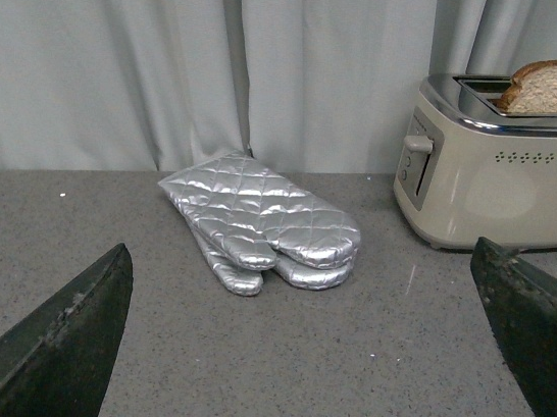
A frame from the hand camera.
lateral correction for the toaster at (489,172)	right
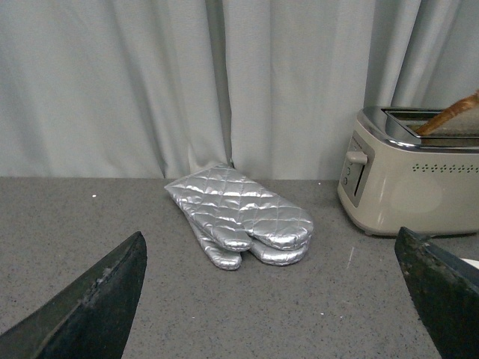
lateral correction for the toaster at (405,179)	right
